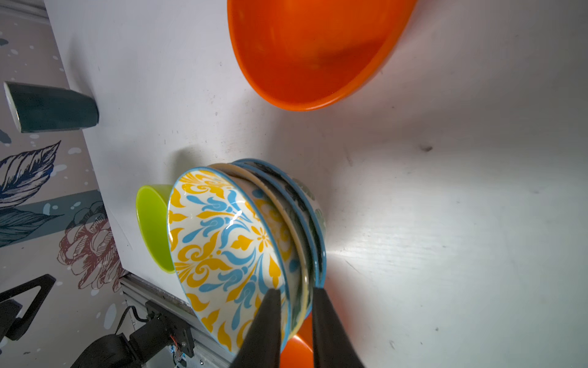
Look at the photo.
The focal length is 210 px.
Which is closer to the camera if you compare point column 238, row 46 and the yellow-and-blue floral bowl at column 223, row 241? point column 238, row 46
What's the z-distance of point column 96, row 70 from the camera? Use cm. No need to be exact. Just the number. 41
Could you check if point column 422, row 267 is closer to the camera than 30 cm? yes
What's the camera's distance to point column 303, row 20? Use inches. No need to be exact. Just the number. 6
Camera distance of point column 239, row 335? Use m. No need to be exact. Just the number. 0.15
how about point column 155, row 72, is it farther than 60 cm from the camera no
